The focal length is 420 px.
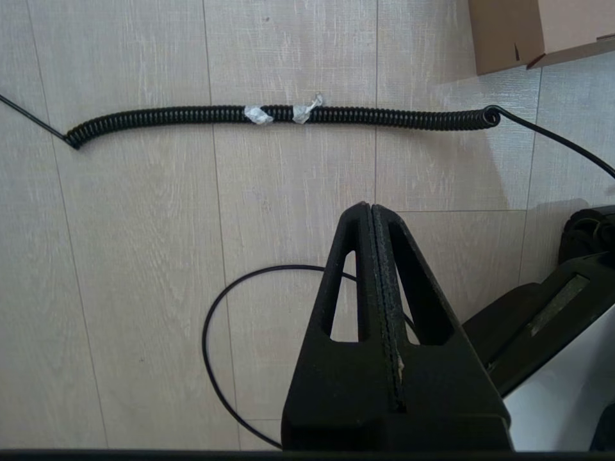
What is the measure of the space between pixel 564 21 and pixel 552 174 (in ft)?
0.744

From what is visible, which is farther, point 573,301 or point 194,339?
point 194,339

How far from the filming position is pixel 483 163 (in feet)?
1.695

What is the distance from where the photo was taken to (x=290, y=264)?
56.8 cm

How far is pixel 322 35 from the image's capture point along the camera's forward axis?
48.7cm

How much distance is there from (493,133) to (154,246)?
464 millimetres

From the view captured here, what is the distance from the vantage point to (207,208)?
55.1 centimetres

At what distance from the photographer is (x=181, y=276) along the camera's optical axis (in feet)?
1.906

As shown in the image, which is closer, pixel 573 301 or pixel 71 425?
pixel 573 301

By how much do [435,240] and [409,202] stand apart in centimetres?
6.4

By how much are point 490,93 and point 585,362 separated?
0.319 m

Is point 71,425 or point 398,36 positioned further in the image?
point 71,425

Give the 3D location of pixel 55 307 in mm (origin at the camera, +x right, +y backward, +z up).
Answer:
(-354, -603, -109)

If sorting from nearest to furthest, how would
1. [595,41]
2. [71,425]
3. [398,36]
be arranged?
1. [595,41]
2. [398,36]
3. [71,425]

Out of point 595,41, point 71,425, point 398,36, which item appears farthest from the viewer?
point 71,425

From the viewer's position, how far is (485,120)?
430 mm

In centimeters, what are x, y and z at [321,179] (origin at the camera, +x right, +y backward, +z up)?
(1.9, -53.4, 6.5)

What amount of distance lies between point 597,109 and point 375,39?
289 millimetres

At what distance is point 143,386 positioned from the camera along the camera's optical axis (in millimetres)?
632

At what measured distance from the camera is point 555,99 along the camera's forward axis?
491mm

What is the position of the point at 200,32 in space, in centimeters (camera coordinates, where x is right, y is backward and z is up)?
(-12.3, -49.2, 22.9)

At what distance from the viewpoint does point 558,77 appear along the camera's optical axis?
1.585 feet

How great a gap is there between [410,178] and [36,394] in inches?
25.00
